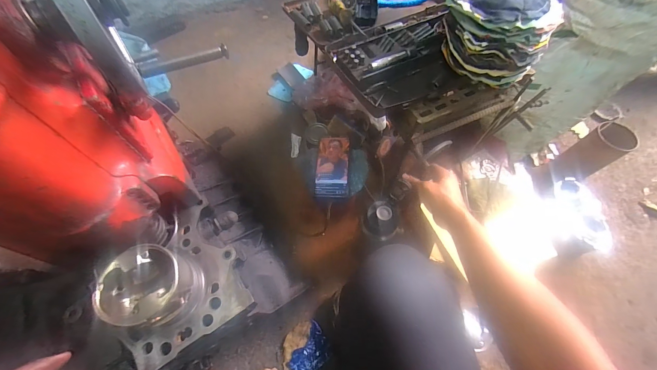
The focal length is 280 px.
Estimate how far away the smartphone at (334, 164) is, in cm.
62.3
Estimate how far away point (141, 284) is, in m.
0.315
